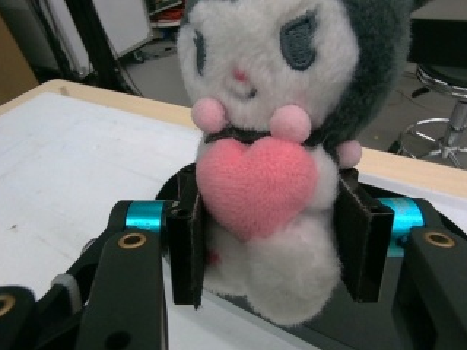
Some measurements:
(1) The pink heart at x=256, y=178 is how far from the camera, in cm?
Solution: 7.6 centimetres
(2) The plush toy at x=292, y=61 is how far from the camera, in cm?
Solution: 7.5 centimetres
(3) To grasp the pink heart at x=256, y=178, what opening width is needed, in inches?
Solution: 1.1 inches
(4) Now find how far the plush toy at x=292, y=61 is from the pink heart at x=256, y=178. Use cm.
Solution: 2.9 centimetres
